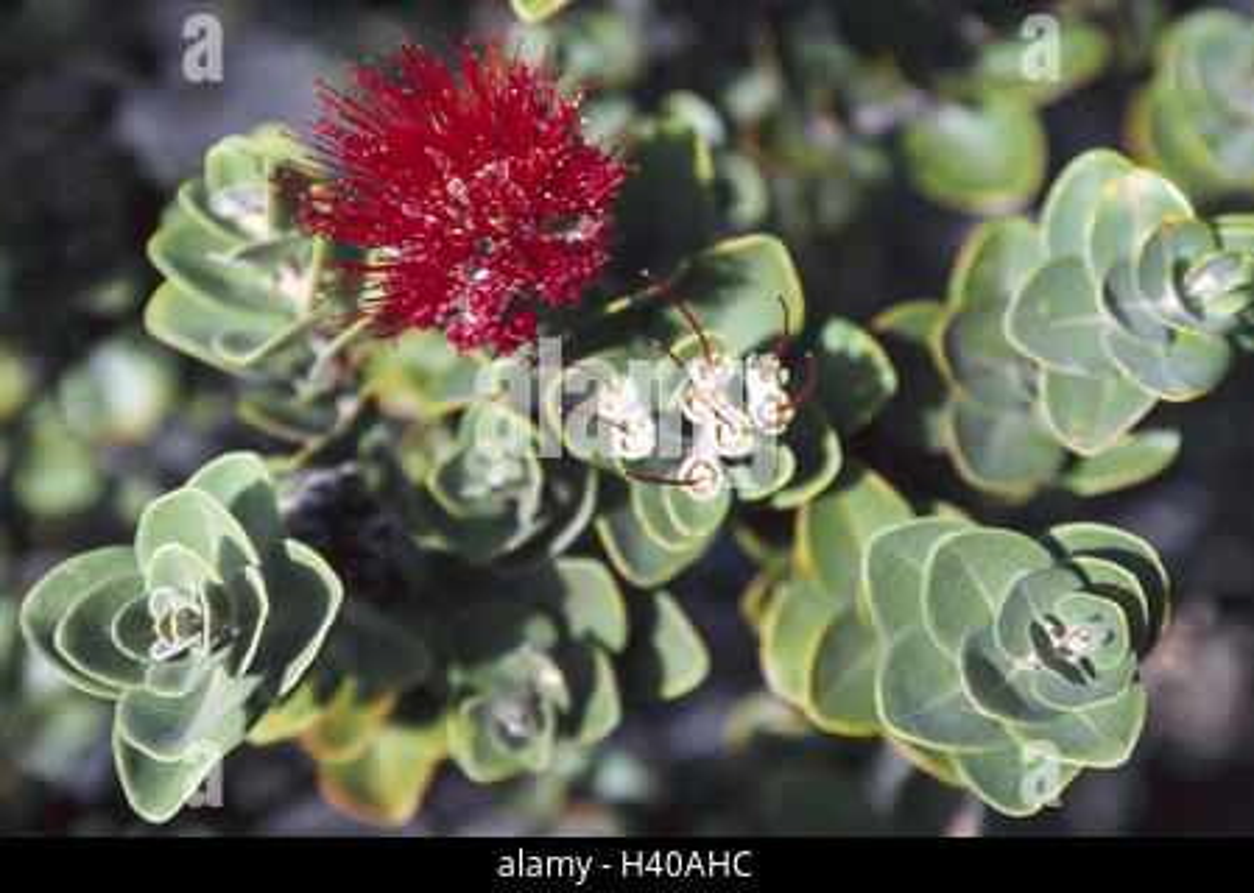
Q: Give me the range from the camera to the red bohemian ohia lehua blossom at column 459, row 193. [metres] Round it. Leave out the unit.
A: 0.28
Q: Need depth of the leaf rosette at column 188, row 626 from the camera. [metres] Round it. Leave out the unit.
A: 0.26
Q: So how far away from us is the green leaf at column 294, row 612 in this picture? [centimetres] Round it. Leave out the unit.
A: 27
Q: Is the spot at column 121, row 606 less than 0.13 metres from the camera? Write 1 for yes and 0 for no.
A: 0
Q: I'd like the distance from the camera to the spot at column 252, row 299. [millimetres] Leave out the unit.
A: 301
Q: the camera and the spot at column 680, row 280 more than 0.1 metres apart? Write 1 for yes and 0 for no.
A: 1
